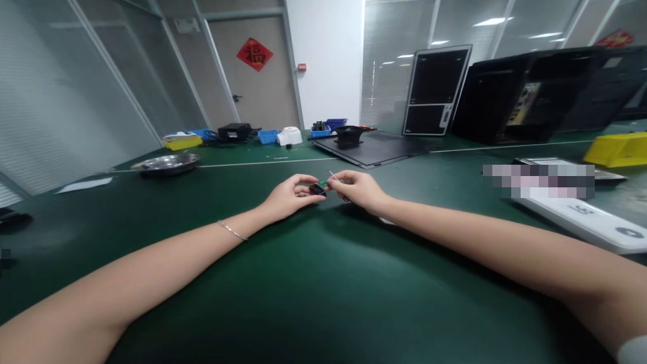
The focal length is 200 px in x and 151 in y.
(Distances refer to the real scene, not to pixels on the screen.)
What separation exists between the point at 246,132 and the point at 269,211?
91.9cm

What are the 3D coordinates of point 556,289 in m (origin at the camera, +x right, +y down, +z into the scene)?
(0.224, 0.137, 0.202)

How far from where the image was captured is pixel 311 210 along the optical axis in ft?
1.248

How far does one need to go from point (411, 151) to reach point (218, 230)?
0.662m

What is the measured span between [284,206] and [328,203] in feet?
0.328

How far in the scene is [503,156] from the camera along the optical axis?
0.614m

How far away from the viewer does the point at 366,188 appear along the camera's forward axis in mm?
332

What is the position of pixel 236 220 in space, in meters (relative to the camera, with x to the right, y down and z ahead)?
(-0.131, 0.077, 0.301)

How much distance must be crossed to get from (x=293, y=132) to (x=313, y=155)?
25.4 centimetres

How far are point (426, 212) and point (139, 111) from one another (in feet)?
8.945

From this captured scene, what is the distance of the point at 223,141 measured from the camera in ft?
3.304

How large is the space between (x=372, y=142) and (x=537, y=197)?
0.554 meters

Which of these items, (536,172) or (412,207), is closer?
(412,207)

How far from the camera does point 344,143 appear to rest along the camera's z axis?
2.461 feet

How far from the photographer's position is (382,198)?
1.018ft

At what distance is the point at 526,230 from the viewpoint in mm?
219

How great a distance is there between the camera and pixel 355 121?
9.004 ft

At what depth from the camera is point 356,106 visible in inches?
103.05

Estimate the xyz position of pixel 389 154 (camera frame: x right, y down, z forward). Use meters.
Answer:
(0.227, -0.128, 0.680)
